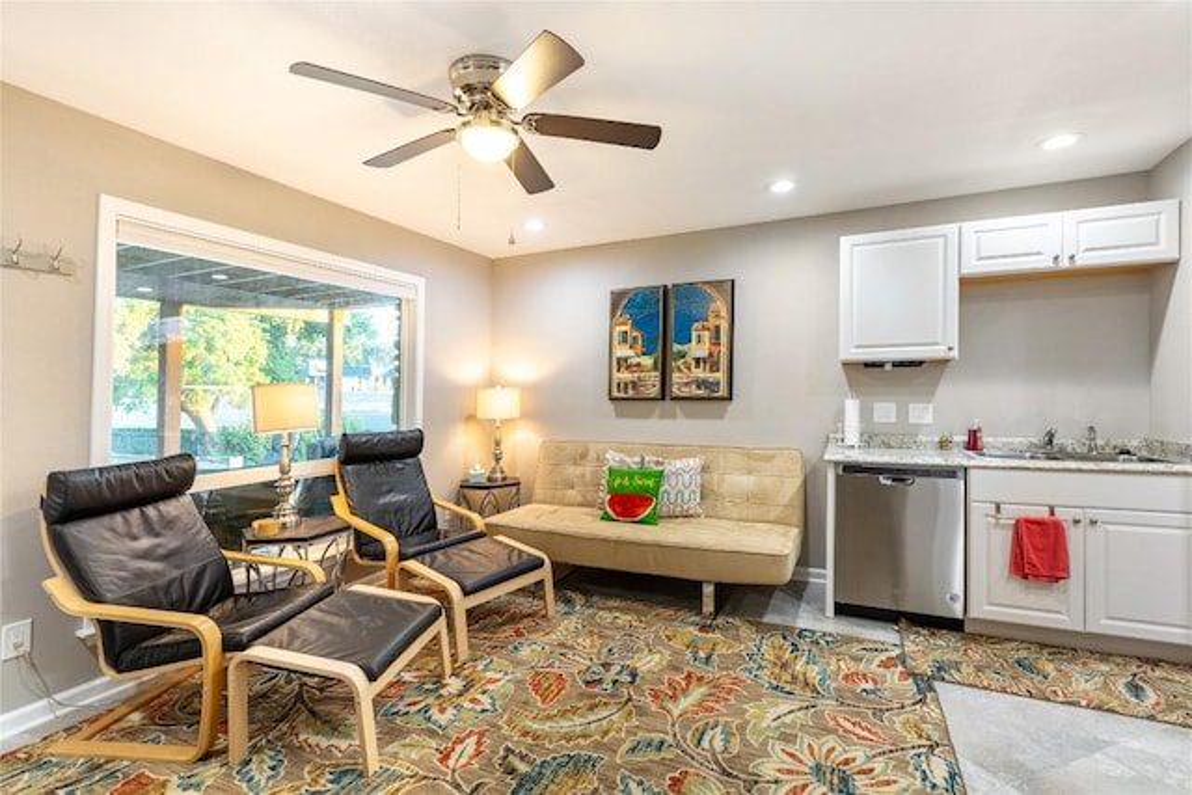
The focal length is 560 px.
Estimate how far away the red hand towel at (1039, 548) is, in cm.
271.3
